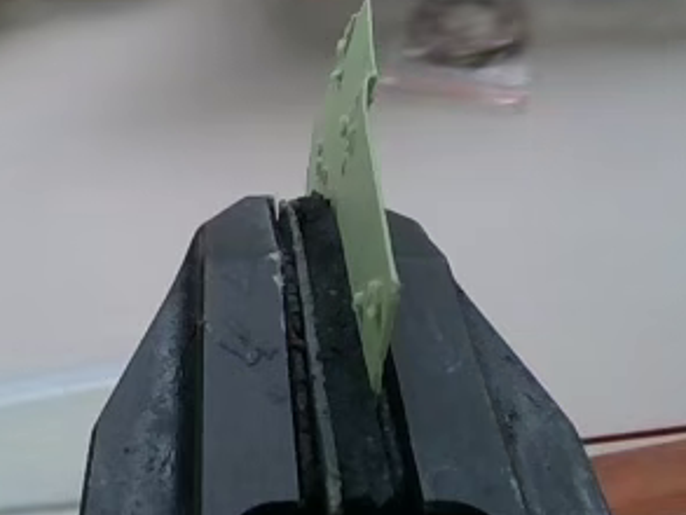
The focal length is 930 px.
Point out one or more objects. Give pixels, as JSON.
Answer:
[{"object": "green note", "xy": [354, 179]}]

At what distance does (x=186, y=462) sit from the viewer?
0.208 feet

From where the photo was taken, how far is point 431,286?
0.079 m

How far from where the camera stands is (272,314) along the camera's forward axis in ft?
0.237

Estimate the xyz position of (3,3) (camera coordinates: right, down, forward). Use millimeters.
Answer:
(-141, -106, 362)

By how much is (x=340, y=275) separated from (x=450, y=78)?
25.5cm

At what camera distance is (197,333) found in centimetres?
7.1

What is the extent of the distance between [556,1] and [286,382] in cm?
30.7

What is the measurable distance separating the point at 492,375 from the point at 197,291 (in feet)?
0.078

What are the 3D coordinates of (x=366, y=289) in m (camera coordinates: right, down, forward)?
(0.002, 0.002, 0.074)

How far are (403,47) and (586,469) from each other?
11.01 inches

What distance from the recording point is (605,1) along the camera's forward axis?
1.124 ft

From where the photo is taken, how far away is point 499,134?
1.002 ft

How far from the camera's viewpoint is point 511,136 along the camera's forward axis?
0.304m

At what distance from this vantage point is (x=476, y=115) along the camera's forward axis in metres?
0.311
